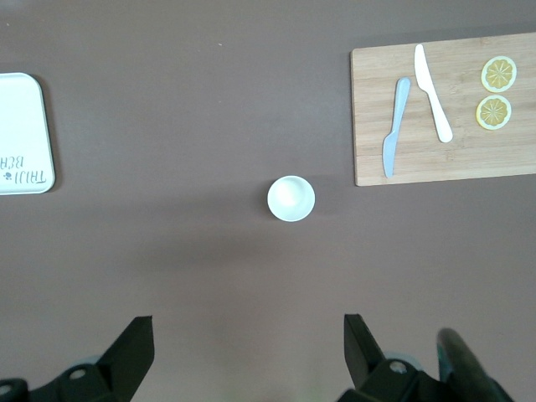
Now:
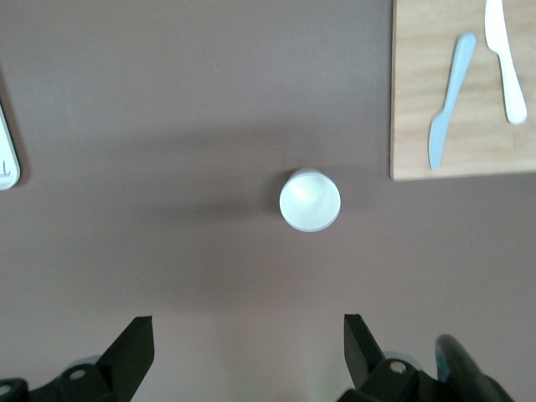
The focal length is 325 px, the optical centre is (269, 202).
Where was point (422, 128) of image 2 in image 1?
[377, 146]
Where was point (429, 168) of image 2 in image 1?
[384, 177]
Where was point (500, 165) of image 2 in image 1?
[438, 174]
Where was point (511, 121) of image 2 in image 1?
[442, 141]
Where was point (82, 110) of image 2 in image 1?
[112, 130]
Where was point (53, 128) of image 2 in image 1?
[86, 144]
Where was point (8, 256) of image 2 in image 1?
[33, 254]
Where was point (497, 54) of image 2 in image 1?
[426, 92]
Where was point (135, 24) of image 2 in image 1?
[160, 67]
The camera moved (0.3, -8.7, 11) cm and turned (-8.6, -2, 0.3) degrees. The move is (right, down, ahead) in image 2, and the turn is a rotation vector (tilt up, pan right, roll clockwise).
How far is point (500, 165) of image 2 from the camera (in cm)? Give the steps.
Same point in image 1: (438, 174)
Lens distortion: small
Corrected for the turn = (438, 174) rotated by (8.6, 2, -0.3) degrees = (457, 122)
Shift in x = 457 − 500 = -43 px
Pixels from centre = 457 − 269 = 188 px
Depth = (focal length × move right − pixels from centre × move ahead) ÷ shift = (325 × 0.3 − 188 × 11) ÷ (-43) = (97.5 − 2068) ÷ (-43) = -1970.5 ÷ (-43) = 45.8 cm
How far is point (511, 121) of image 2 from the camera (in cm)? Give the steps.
Same point in image 1: (442, 141)
Lens distortion: small
Corrected for the turn = (442, 141) rotated by (8.6, 2, -0.3) degrees = (464, 86)
Shift in x = 464 − 511 = -47 px
Pixels from centre = 464 − 269 = 195 px
Depth = (focal length × move right − pixels from centre × move ahead) ÷ shift = (325 × 0.3 − 195 × 11) ÷ (-47) = (97.5 − 2145) ÷ (-47) = -2047.5 ÷ (-47) = 43.6 cm
